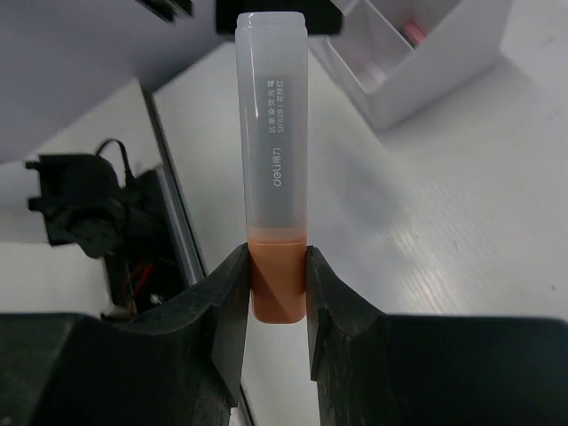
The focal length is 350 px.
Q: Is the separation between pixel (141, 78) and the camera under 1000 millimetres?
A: yes
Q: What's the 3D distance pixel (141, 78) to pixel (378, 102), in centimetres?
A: Roughly 42.6 centimetres.
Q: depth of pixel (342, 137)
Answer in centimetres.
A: The depth is 39.6 centimetres.
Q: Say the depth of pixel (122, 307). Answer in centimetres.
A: It's about 42.5 centimetres away.
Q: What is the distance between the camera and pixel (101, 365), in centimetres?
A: About 3.9 centimetres.
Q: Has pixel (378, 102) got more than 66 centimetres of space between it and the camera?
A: no
